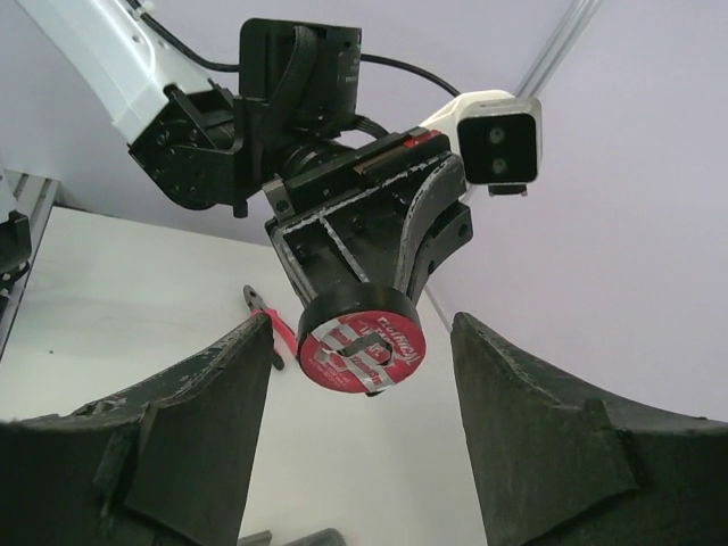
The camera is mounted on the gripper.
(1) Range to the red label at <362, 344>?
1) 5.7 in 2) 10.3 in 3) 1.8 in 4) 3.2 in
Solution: 1) 5.7 in
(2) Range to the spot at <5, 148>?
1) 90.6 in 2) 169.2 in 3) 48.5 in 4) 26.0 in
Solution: 4) 26.0 in
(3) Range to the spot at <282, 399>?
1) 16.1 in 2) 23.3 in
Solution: 2) 23.3 in
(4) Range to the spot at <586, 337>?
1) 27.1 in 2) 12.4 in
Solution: 1) 27.1 in
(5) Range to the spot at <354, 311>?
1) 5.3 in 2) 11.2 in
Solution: 1) 5.3 in
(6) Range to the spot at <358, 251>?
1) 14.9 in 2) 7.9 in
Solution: 2) 7.9 in
